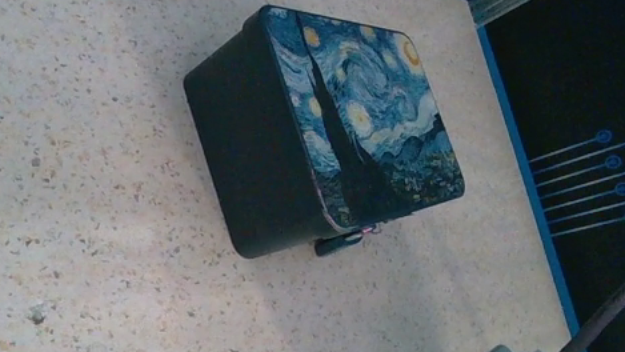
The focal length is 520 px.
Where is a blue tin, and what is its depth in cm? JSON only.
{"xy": [348, 140], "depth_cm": 29.0}
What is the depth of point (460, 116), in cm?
61.0
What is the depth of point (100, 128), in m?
0.275
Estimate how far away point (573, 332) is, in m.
0.661
